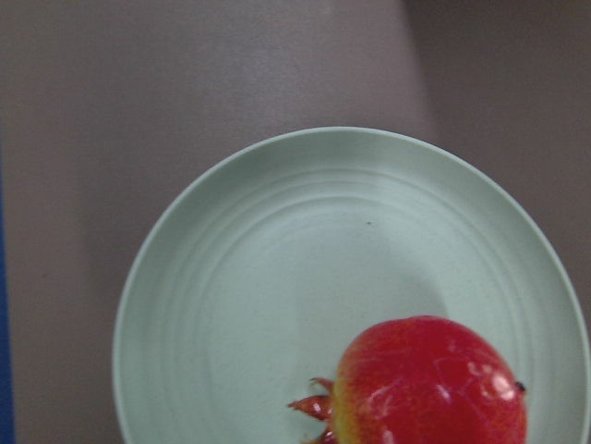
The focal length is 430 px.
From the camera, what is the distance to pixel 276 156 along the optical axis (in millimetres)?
229

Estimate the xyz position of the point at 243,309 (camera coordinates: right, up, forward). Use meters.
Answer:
(-0.029, -0.048, 0.232)

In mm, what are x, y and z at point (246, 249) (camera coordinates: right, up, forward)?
(-27, -16, 236)

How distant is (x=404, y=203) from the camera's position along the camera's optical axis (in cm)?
23.9

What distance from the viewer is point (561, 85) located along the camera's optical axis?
0.851 ft

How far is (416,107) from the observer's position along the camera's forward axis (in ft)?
0.837

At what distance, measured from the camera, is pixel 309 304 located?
0.232 metres

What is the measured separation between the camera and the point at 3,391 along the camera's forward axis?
0.232 m

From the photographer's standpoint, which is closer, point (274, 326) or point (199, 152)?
point (274, 326)

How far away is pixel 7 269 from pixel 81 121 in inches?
3.77

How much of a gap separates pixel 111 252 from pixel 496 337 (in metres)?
0.219

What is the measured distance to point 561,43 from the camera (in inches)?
10.45

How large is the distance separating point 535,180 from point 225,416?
0.710ft

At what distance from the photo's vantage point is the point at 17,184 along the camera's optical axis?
251mm

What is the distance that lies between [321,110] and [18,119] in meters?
0.185

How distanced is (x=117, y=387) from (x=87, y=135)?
0.146m

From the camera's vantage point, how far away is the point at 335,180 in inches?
9.32

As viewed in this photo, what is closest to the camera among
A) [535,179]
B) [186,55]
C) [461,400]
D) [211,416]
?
[461,400]

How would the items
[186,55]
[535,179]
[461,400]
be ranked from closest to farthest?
1. [461,400]
2. [535,179]
3. [186,55]

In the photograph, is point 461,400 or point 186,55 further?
point 186,55

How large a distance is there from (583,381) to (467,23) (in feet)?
0.710

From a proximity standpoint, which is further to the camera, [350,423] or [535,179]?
[535,179]

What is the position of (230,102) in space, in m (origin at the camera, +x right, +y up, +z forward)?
(-0.040, 0.072, 0.260)
